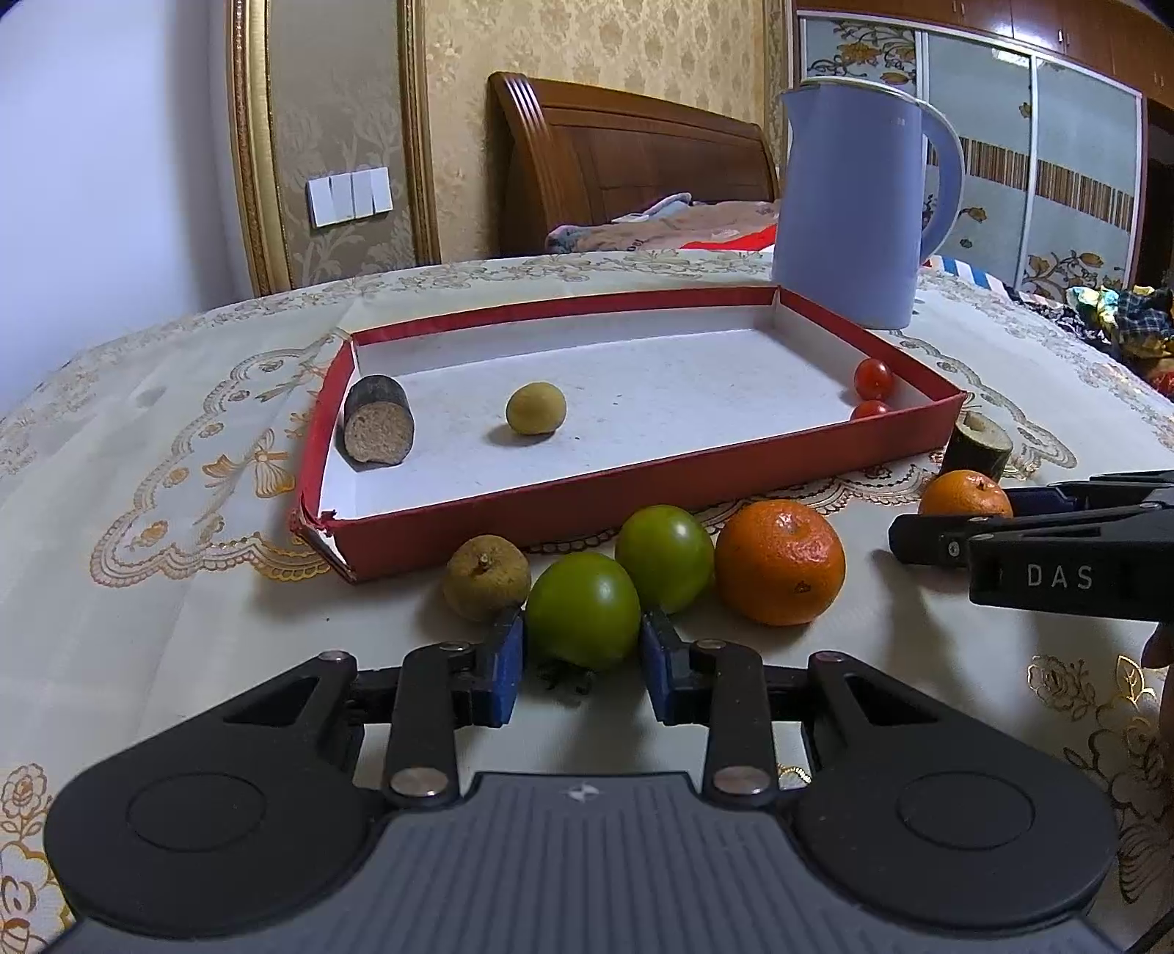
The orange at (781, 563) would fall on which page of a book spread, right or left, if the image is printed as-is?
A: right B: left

A: right

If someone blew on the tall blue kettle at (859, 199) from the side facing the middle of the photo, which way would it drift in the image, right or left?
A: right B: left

A: right

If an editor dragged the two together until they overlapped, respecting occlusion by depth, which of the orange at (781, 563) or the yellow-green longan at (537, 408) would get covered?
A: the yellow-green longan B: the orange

A: the yellow-green longan

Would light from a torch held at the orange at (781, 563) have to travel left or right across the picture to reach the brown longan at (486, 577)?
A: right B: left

B: left

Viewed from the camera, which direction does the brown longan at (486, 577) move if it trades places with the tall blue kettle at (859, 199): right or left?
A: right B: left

A: right

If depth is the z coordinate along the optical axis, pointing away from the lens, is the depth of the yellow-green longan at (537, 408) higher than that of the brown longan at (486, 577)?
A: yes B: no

A: yes

